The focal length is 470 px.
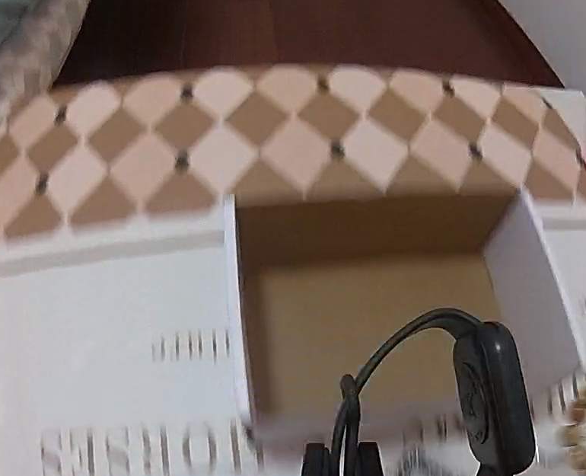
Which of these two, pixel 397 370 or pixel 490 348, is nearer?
pixel 490 348

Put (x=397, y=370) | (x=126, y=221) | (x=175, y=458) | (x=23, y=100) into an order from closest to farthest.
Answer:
(x=175, y=458) < (x=397, y=370) < (x=126, y=221) < (x=23, y=100)

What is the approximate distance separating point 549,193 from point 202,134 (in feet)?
0.97

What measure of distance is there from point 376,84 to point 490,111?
0.367 ft

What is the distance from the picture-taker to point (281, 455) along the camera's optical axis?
241 mm

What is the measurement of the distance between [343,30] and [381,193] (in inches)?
46.30

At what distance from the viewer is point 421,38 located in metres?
1.28

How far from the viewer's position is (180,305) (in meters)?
0.29

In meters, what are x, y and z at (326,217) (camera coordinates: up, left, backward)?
(0.012, -0.019, -0.269)

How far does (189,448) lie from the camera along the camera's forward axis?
0.24 metres

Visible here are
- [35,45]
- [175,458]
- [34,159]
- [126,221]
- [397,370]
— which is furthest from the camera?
[35,45]

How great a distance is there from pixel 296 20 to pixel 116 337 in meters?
1.24

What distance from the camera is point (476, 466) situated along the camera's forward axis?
0.24 meters

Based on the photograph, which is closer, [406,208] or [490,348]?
[490,348]

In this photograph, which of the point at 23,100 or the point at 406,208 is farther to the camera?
the point at 23,100

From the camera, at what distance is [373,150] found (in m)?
0.37

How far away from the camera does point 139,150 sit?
1.197ft

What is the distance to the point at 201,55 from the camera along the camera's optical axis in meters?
1.18

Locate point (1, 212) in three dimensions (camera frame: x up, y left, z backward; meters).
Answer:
(0.032, 0.239, -0.333)

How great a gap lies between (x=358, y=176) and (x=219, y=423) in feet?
0.68

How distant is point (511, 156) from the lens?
1.249 ft

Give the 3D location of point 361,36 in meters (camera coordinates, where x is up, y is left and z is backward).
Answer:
(0.590, -0.180, -1.259)

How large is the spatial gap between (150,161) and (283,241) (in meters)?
0.15
